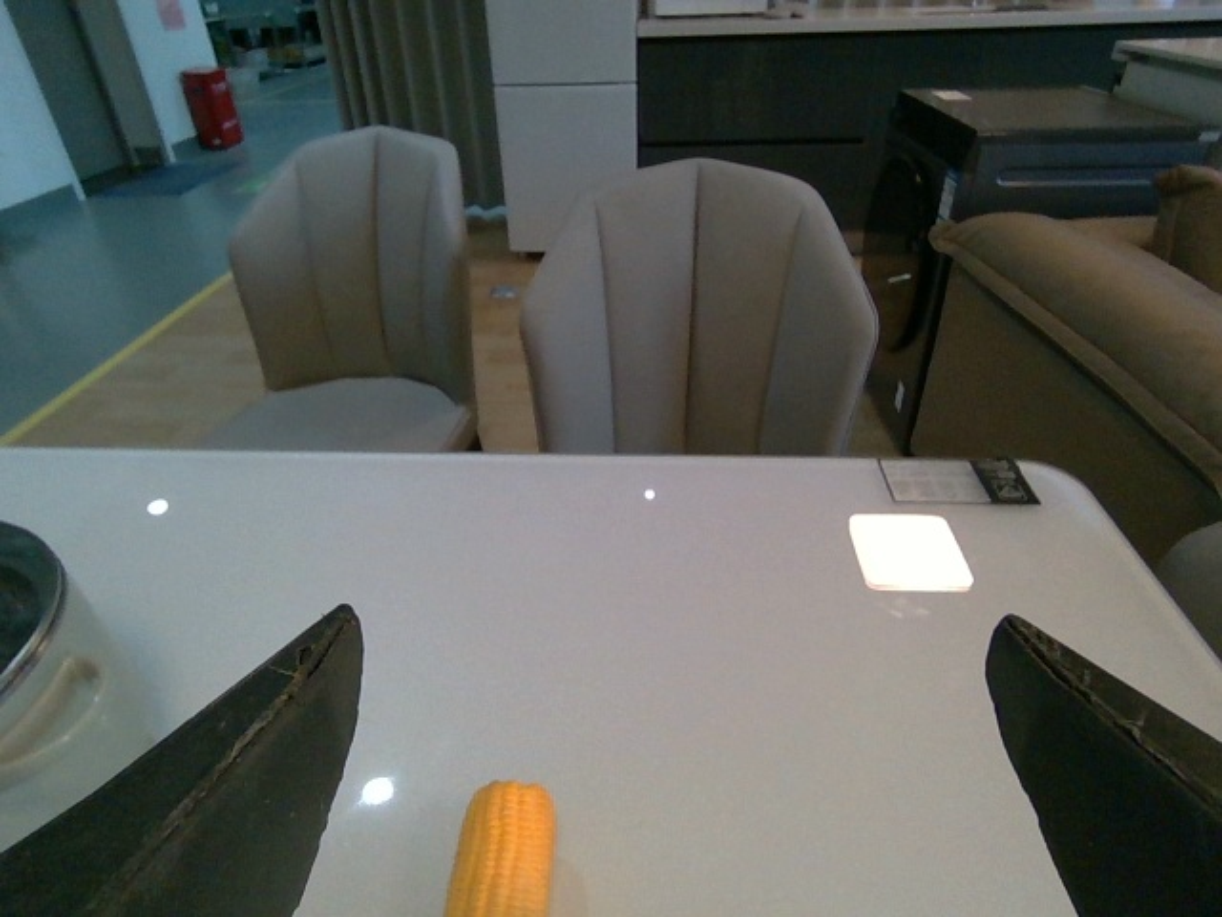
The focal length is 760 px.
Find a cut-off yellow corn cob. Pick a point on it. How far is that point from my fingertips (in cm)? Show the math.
Where the fingertips would meet: at (671, 638), depth: about 10.0 cm
Cut-off yellow corn cob: at (506, 841), depth: about 36.7 cm
Forward = object depth - fingertip depth = 36.7 - 10.0 = 26.7 cm
Right of the fingertips: about -5.9 cm
Down from the fingertips: about 15.9 cm
Straight-line distance = sqrt(forward^2 + right^2 + down^2) = sqrt(26.7^2 + (-5.9)^2 + 15.9^2) = 31.6 cm
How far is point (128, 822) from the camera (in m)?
0.064
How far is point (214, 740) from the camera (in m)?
0.073
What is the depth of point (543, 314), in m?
0.980
